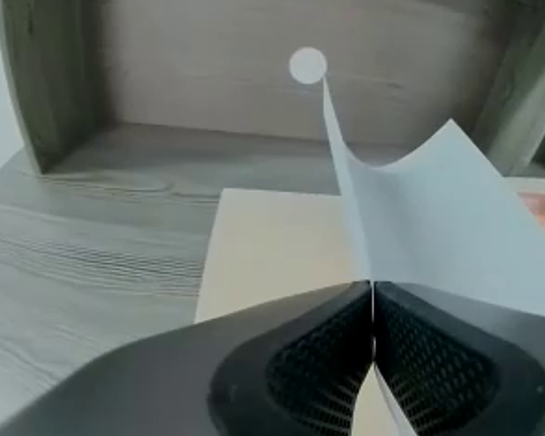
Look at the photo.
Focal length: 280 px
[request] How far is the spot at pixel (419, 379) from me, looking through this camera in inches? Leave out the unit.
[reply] 3.2
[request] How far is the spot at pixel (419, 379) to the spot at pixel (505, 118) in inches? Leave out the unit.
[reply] 16.2
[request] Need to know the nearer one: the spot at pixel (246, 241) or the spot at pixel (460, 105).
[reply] spot at pixel (246, 241)
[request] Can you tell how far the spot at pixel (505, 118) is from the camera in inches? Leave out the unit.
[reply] 11.7
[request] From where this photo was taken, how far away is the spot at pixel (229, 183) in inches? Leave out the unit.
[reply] 13.1
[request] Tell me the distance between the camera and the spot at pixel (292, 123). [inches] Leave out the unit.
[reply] 15.6
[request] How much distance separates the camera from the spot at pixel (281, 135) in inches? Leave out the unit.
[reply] 16.1
